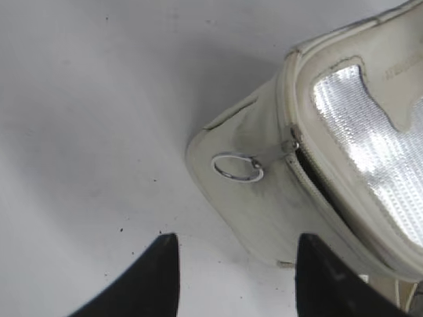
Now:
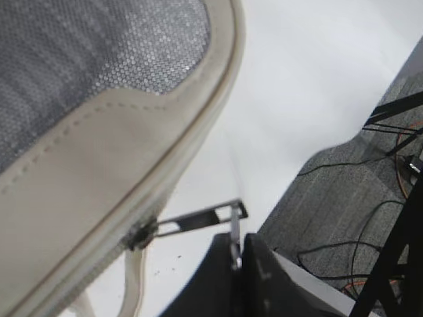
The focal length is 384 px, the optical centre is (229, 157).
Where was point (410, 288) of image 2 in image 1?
out of view
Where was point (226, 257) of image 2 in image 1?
on the gripper
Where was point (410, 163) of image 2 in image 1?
out of view
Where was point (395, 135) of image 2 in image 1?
out of view
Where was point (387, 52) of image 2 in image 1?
out of view
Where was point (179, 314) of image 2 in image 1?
on the gripper
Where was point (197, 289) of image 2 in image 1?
on the gripper
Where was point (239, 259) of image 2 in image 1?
on the gripper
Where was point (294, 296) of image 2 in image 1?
on the gripper
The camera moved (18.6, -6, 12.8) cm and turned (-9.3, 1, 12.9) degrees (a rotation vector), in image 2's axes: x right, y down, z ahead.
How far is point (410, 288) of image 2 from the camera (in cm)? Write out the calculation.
Match in image 1: out of view, so can't triangulate
Estimated depth: about 36.9 cm
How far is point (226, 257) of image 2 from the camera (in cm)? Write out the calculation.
Match in image 1: it moves with the camera, so can't triangulate
Estimated depth: about 9.9 cm
